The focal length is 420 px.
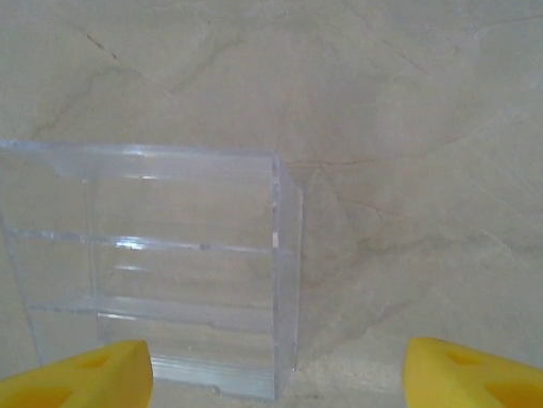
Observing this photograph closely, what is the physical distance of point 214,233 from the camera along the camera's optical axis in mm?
200

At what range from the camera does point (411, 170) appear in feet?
0.590

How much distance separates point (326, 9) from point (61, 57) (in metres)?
0.125

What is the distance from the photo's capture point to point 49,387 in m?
0.070

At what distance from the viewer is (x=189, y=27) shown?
0.182m

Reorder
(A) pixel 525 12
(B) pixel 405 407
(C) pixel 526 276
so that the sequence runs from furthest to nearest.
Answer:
(B) pixel 405 407 > (C) pixel 526 276 > (A) pixel 525 12

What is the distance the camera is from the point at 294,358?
0.677 feet

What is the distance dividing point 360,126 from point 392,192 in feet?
0.105

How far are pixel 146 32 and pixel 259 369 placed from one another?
170 mm

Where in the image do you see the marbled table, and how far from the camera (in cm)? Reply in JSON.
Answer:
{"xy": [465, 159], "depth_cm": 17.5}

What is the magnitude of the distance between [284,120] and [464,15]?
0.272 feet

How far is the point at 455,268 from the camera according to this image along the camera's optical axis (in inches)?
7.29

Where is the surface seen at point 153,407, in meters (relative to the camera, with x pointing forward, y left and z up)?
(0.226, 0.064, -0.111)

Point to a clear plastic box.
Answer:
(147, 266)

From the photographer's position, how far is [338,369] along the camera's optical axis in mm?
204

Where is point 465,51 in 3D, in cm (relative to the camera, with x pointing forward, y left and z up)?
(16.7, -7.8, 6.1)

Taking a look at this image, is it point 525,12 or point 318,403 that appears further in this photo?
point 318,403

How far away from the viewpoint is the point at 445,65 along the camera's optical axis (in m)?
0.169

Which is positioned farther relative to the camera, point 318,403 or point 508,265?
point 318,403
